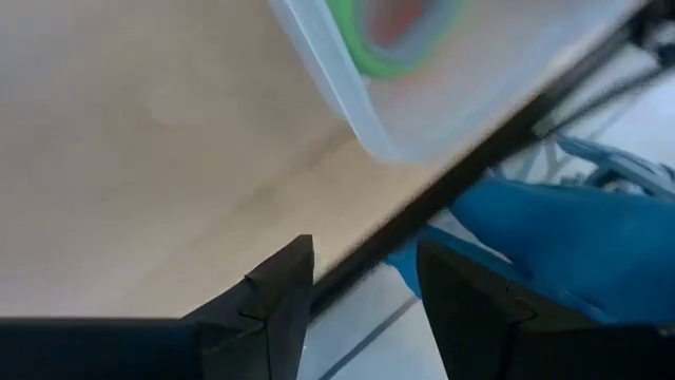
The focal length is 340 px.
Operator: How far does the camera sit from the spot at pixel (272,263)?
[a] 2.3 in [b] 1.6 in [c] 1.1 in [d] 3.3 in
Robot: d
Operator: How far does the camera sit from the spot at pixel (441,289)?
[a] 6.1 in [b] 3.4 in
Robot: b
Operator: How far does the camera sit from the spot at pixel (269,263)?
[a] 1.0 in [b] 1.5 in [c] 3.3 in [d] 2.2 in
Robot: c
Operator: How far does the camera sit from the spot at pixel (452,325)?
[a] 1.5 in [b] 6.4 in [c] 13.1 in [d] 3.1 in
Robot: d
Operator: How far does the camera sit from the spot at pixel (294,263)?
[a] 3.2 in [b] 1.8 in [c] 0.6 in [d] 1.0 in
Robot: a
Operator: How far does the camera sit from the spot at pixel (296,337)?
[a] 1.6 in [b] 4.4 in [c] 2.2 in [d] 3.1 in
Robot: d
